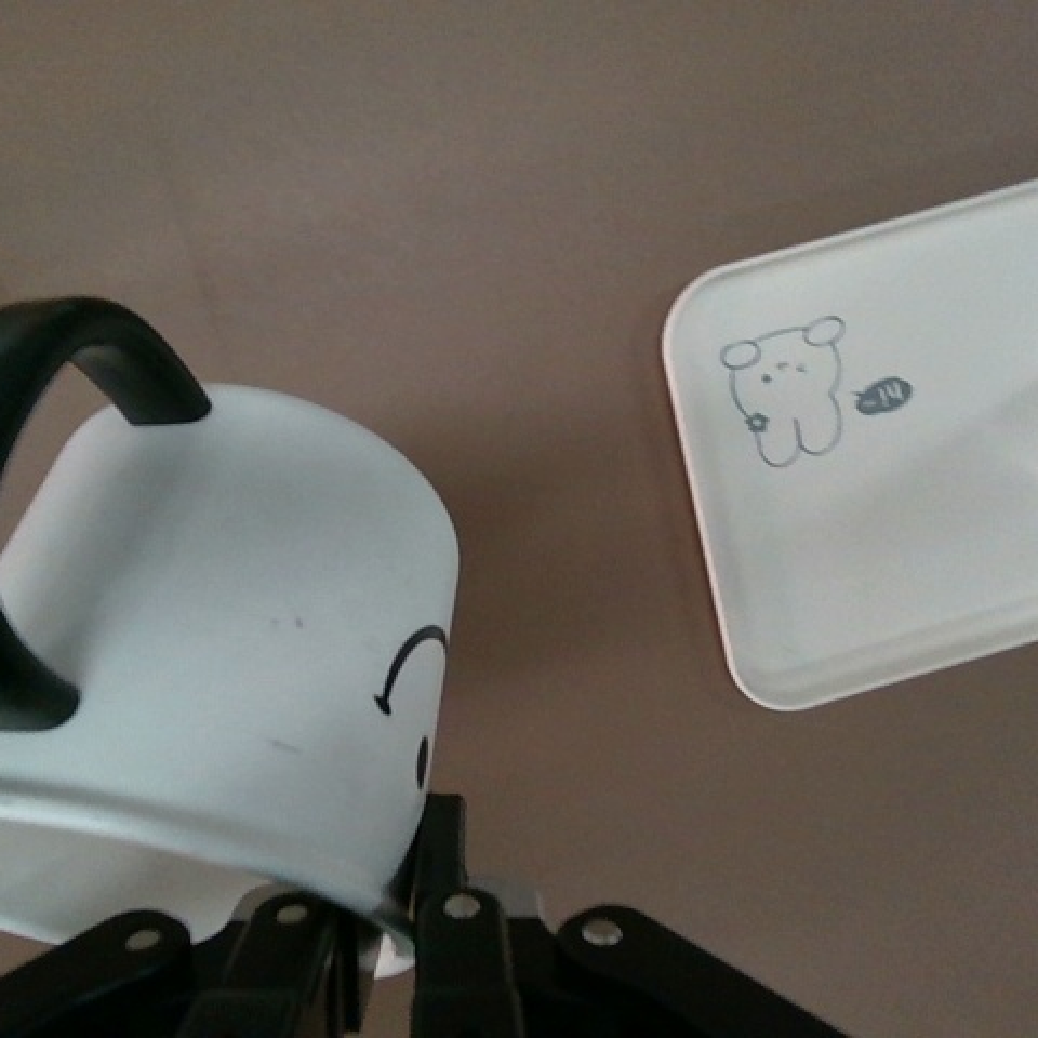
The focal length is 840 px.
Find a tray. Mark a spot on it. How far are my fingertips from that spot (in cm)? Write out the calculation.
Where the fingertips would meet: pixel (404, 845), depth ≈ 16.4 cm
Tray: pixel (885, 383), depth ≈ 39.2 cm
Forward = object depth − fingertip depth = 39.2 − 16.4 = 22.8 cm
Right of the fingertips ≈ 21.2 cm
Down from the fingertips ≈ -13.0 cm
Total distance = √(forward² + right² + down²) = √(22.8² + 21.2² + (-13.0)²) = 33.7 cm
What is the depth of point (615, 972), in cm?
10.1
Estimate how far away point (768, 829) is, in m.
0.441
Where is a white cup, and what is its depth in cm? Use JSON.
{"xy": [236, 574], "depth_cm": 12.2}
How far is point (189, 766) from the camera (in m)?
0.103
